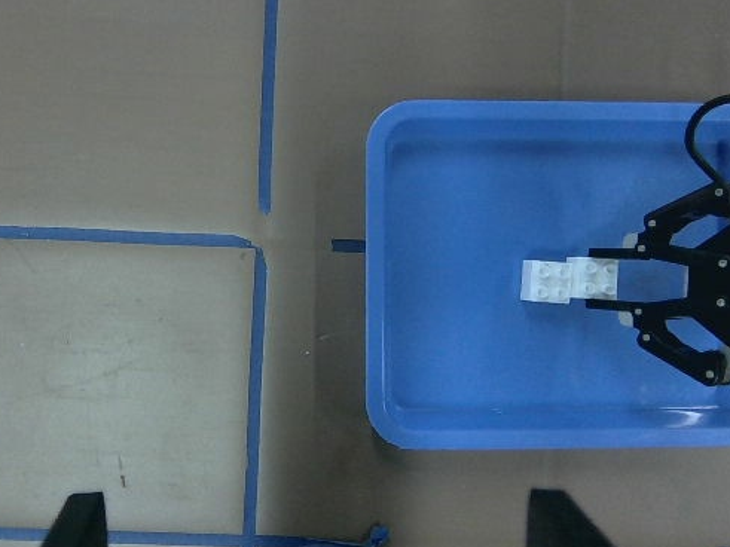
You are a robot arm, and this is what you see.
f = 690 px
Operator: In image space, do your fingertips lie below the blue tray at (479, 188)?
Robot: yes
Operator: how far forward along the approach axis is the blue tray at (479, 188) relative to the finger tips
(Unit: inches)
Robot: 16 inches
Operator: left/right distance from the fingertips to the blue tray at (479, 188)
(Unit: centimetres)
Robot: 16 centimetres to the right
